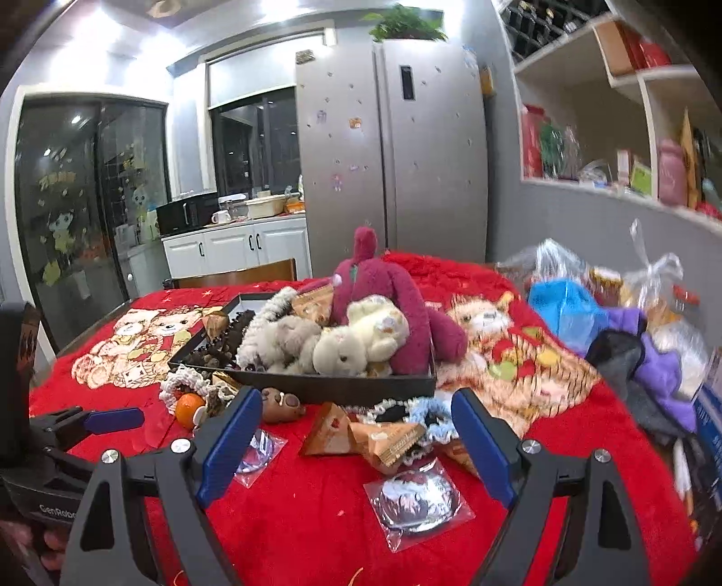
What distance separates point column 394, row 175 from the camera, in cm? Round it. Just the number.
116
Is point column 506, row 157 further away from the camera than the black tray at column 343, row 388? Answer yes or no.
yes
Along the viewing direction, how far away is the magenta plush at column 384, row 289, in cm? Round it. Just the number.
32
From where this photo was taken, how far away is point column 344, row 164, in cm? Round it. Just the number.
116
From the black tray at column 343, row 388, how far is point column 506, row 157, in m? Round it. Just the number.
1.25
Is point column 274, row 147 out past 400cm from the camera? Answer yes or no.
no
